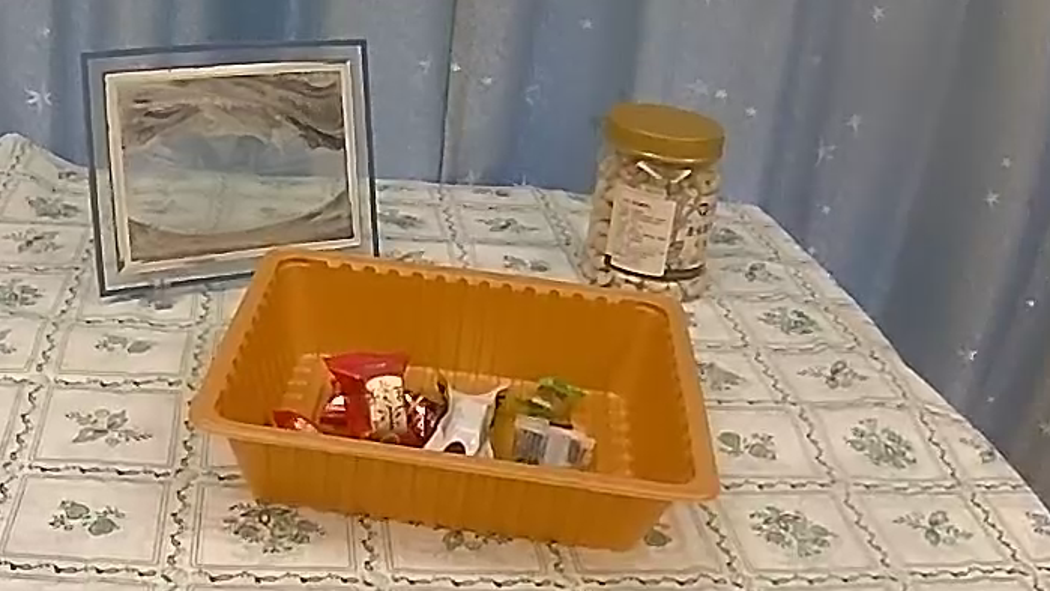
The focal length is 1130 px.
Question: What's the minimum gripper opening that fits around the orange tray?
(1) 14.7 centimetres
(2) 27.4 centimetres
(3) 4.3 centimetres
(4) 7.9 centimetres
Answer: 2

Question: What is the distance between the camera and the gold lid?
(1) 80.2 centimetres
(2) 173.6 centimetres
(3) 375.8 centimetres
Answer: 1

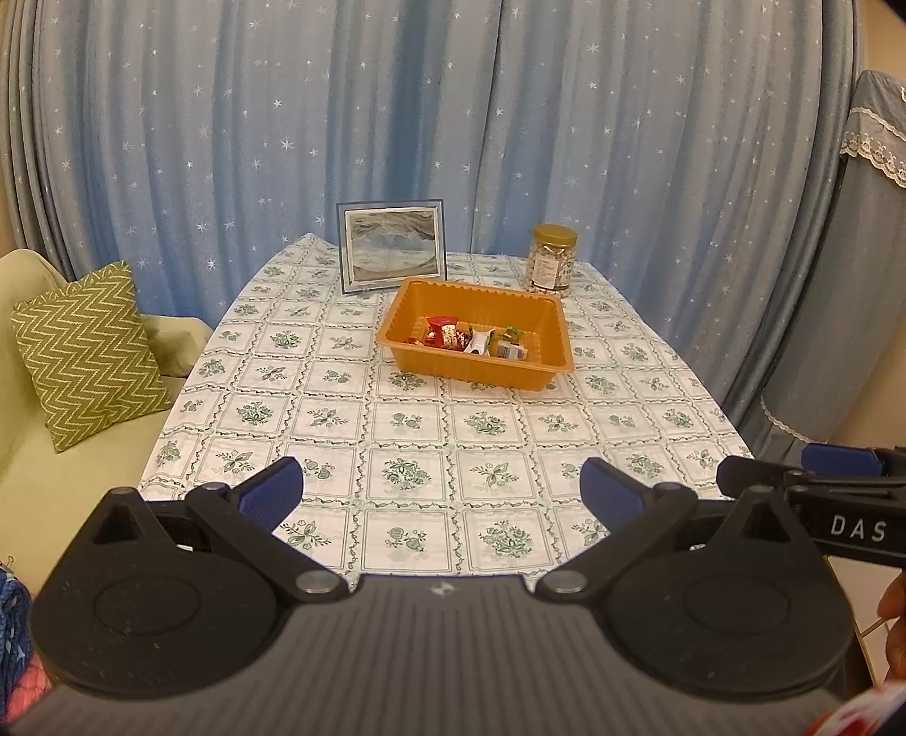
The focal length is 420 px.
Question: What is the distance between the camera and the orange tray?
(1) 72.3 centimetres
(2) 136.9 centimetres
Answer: 1

